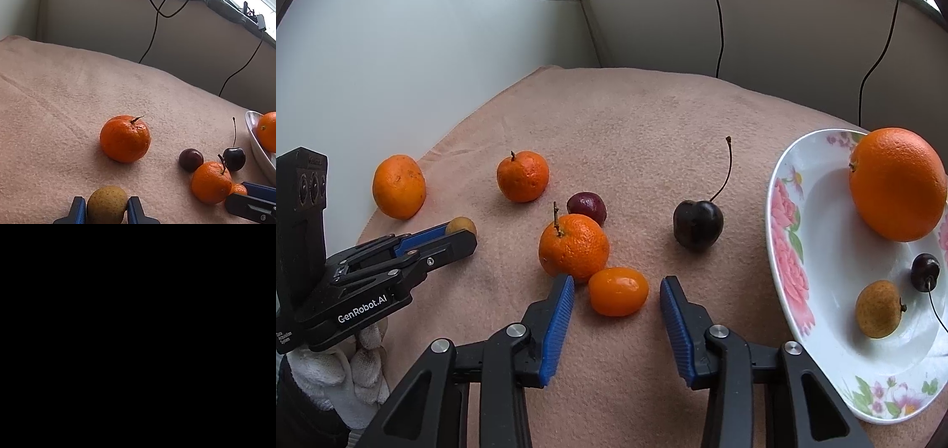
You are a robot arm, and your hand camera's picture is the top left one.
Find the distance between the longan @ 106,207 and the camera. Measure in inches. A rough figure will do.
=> 4 in
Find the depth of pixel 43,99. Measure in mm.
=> 186 mm
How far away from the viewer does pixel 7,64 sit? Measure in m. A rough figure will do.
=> 0.22 m
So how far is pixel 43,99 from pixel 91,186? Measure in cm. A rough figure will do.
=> 11 cm
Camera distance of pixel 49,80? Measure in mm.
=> 218 mm
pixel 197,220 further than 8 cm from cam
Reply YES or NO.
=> YES
